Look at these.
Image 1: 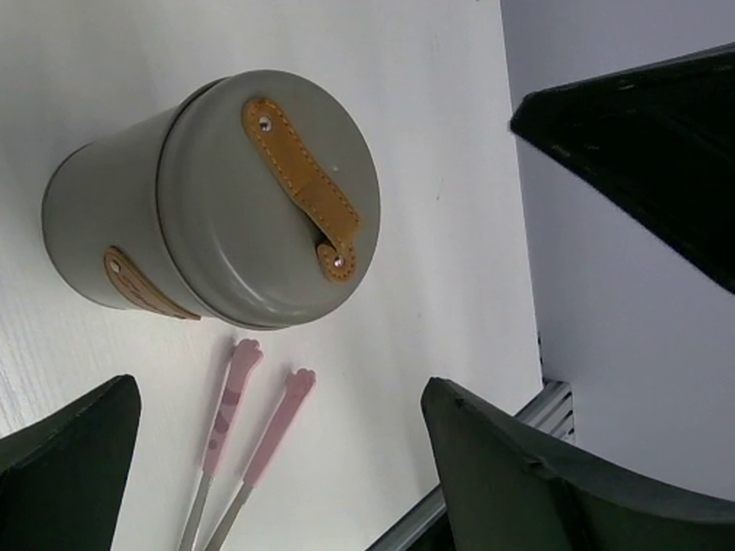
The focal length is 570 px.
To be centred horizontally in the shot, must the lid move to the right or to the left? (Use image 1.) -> right
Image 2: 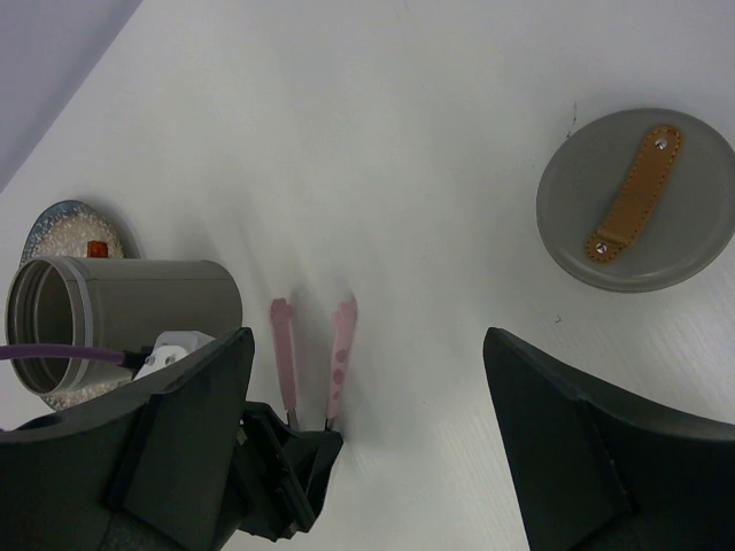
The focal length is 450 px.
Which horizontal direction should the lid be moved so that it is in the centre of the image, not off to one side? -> left
